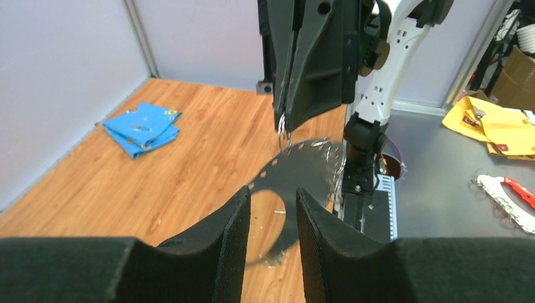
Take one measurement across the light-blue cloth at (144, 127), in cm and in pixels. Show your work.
Real size ≈ 18.4 cm
Opposite edges: (117, 142), (176, 111)
Size in the image = sqrt((176 - 117)^2 + (142 - 111)^2) = 67 px
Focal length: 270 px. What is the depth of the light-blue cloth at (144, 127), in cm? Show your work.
Distance from the camera = focal length * real size / size in the image = 270 * 18.4 / 67 = 74.1 cm
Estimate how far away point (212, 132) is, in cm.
78.0
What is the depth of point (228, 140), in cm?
75.5
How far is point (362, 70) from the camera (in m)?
0.310
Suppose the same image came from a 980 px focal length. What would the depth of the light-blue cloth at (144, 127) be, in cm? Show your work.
Distance from the camera = focal length * real size / size in the image = 980 * 18.4 / 67 = 269.1 cm
